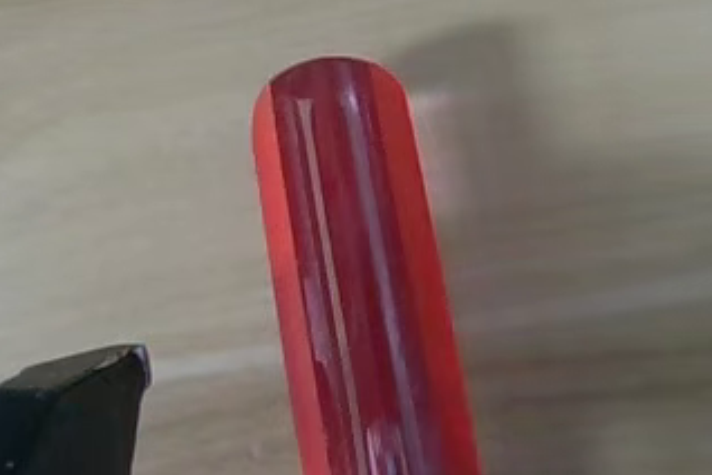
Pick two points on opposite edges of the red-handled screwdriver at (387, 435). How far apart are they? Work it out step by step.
Actual span ≈ 2.4 cm
Endpoints: (298, 450), (472, 421)
Span in the image = √((472 − 298)² + (450 − 421)²) = 176 px
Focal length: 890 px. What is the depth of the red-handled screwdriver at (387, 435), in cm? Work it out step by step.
Depth = focal length × actual span / span in the image = 890 × 2.4 / 176 = 12.1 cm
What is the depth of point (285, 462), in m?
0.126
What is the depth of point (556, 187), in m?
0.132
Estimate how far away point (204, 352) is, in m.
0.131
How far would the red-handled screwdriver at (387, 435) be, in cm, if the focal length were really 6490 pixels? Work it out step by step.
Depth = focal length × actual span / span in the image = 6490 × 2.4 / 176 = 88.5 cm
